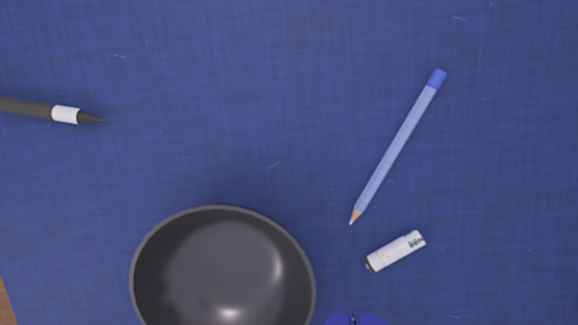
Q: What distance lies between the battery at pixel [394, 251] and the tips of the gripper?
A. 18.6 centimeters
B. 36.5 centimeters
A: A
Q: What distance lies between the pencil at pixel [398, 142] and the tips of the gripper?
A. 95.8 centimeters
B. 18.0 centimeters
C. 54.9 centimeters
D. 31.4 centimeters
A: B
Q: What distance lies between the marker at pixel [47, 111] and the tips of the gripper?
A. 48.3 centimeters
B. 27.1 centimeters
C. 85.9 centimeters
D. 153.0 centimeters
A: B
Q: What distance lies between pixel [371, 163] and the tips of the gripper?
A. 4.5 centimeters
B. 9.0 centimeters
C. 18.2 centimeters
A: C
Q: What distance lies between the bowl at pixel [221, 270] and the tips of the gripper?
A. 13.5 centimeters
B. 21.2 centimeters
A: B
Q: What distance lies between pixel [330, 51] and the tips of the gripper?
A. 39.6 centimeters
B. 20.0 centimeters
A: B
